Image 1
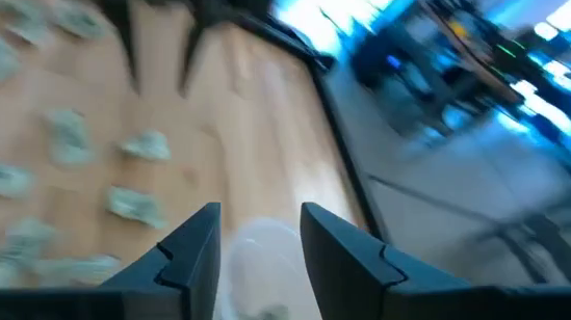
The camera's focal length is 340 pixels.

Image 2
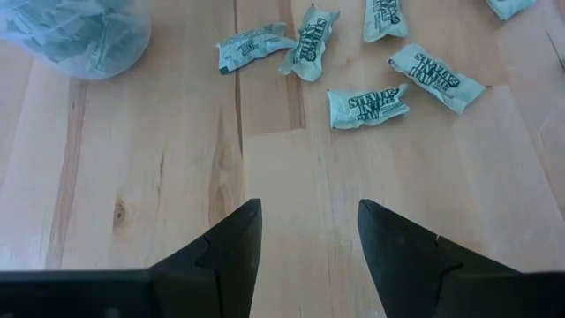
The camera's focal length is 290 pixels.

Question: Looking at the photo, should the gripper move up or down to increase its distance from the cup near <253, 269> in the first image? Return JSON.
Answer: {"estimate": "up"}

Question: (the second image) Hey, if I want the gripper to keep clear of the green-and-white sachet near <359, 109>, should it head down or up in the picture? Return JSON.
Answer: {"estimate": "down"}

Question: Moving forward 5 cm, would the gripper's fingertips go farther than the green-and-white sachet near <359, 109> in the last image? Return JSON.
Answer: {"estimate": false}

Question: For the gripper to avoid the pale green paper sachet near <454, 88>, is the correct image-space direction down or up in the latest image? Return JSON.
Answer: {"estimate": "down"}

